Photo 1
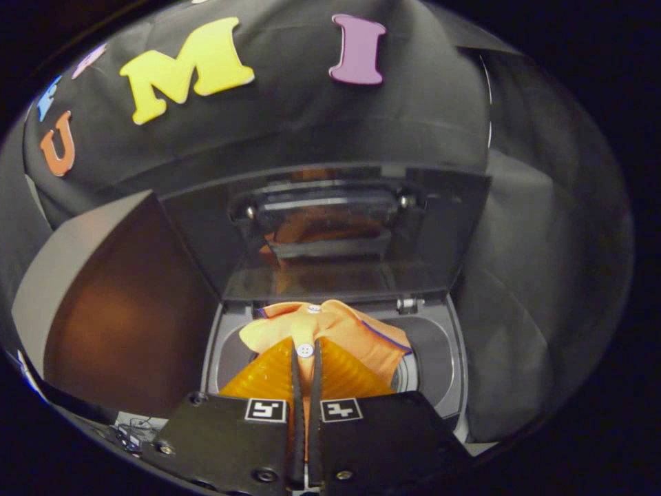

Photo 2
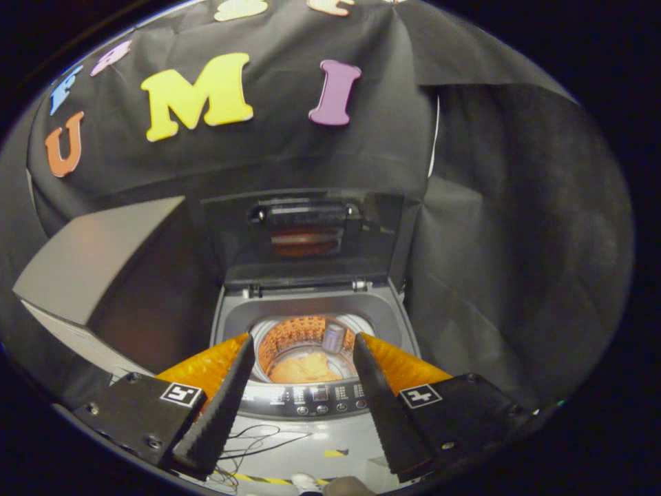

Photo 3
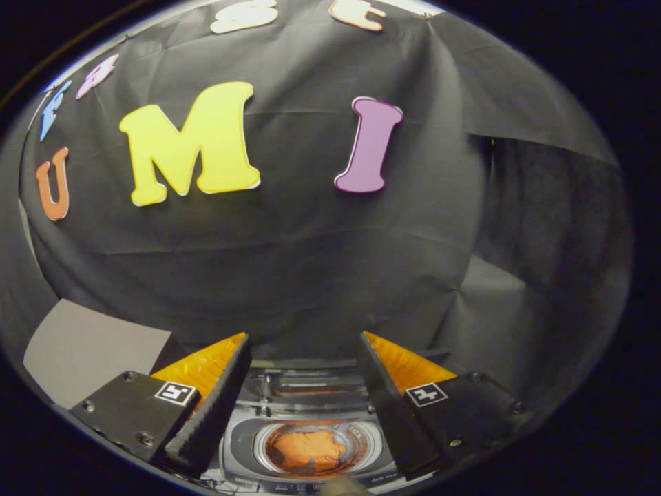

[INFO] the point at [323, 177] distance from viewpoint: 510 mm
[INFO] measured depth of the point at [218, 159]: 418 mm
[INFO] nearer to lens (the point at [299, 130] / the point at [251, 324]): The point at [299, 130]
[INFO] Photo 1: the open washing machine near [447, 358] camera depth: 249 mm
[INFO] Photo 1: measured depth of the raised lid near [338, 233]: 236 mm
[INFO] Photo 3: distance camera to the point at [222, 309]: 665 mm
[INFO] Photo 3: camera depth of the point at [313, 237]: 595 mm
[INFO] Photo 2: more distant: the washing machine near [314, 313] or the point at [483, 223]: The point at [483, 223]
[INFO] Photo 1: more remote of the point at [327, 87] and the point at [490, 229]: The point at [490, 229]
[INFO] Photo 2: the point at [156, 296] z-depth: 247 mm
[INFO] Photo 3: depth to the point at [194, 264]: 552 mm
